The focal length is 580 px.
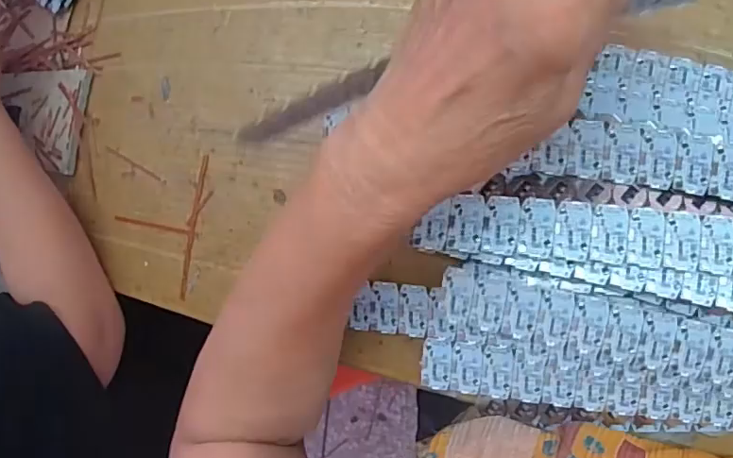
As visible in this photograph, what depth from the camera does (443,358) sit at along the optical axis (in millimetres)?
326

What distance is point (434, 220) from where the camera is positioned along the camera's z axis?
0.297m

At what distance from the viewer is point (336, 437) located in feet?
4.108

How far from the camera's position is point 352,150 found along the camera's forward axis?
234mm

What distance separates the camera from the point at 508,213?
28.4cm

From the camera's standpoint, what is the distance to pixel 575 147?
27.6 cm
